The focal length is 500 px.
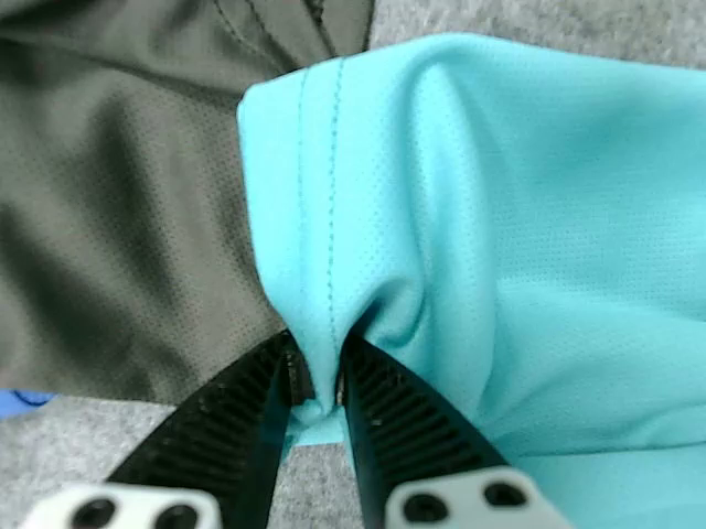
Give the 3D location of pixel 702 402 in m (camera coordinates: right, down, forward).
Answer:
(0.092, 0.037, 0.127)

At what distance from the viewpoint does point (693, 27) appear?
126 millimetres

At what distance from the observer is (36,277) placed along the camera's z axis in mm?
105

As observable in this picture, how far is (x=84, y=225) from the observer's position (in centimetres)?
10.9

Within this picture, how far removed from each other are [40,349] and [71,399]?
1.31 inches

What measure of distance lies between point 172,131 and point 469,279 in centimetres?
7.5

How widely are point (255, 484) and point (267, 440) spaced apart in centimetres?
1.0

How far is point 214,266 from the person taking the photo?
11.9 cm

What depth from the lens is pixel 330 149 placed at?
0.344ft

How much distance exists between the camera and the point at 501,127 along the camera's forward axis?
111mm

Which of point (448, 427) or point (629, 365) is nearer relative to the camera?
point (448, 427)

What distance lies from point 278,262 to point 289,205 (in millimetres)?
13

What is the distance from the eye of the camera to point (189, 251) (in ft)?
0.386

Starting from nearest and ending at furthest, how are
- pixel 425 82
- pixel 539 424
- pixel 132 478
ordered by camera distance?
pixel 132 478, pixel 425 82, pixel 539 424

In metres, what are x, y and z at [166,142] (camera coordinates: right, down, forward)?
(-0.039, -0.026, 0.113)

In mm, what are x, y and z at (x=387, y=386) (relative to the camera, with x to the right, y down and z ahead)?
(10, 26, 103)

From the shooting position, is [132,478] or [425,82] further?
[425,82]

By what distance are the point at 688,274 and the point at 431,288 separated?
0.209ft

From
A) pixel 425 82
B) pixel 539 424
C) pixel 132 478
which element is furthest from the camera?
pixel 539 424

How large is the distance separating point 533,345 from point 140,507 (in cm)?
9.1

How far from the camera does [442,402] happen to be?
0.097 m

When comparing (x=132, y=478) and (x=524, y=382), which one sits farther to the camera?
(x=524, y=382)

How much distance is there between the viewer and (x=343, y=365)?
11.4 cm
